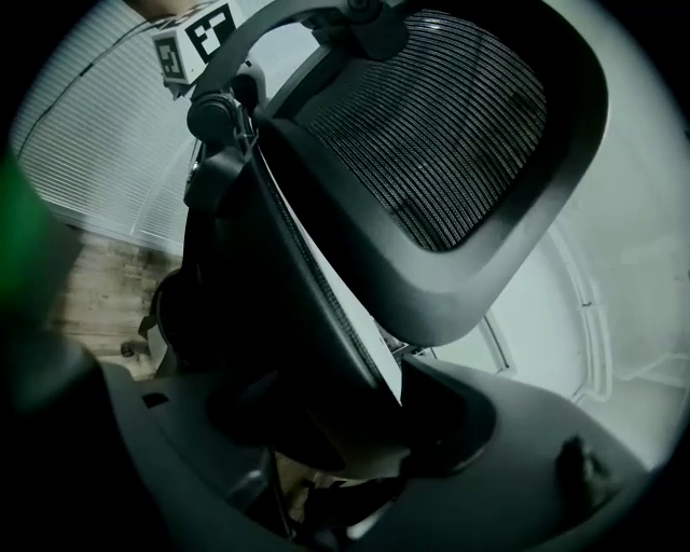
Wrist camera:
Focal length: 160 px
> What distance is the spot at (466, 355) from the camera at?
around 1.42 m
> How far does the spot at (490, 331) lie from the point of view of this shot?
around 1.38 m
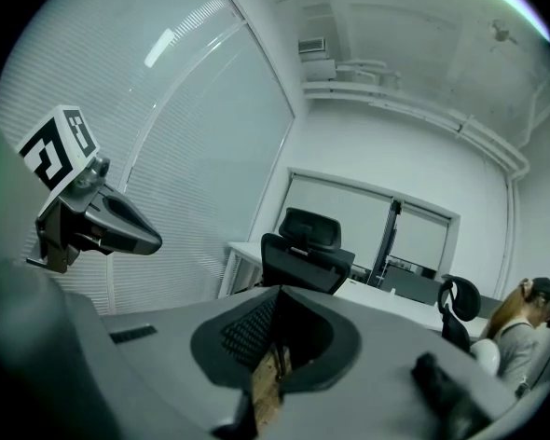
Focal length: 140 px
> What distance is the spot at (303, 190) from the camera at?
around 1.85 m
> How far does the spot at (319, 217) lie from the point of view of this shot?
around 0.65 m
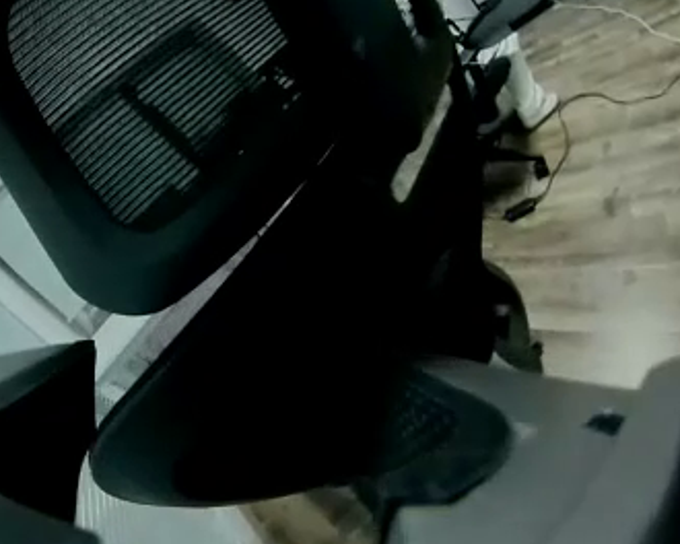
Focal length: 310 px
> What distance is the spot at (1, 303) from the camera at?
around 0.91 m
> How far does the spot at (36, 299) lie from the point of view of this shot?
around 1.30 m
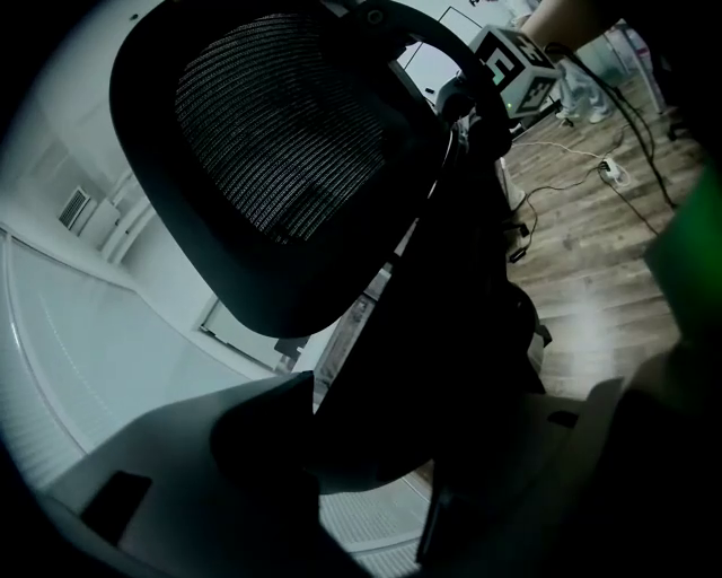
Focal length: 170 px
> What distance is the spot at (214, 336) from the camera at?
around 1.41 m
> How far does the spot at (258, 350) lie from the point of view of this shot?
around 1.57 m
